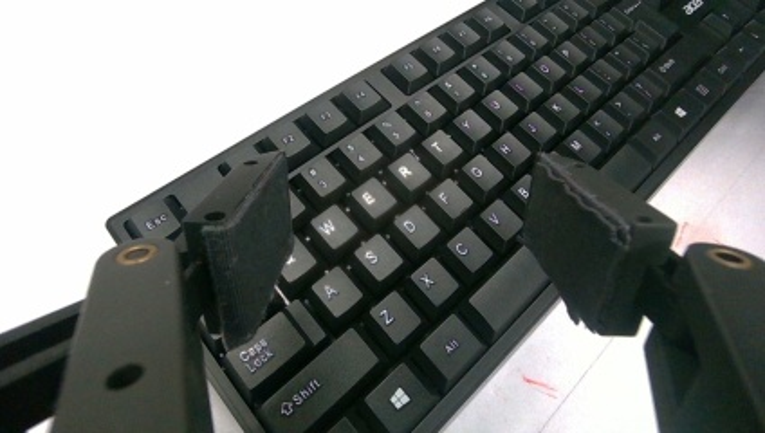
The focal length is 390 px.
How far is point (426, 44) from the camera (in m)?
0.19
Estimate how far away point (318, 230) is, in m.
0.14
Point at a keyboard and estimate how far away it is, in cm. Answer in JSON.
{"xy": [601, 82], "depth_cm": 19.0}
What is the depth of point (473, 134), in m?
0.17
